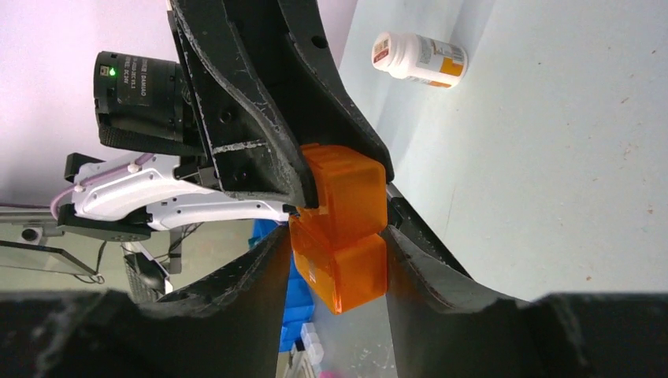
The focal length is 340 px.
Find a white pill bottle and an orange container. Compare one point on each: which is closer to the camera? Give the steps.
White pill bottle: at (421, 59), depth ≈ 36.7 cm
Orange container: at (339, 248), depth ≈ 11.5 cm
Comparison: 11.5 < 36.7
Closer to the camera: orange container
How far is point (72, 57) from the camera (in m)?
0.579
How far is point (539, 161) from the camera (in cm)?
31.3
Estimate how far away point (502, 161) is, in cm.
34.9
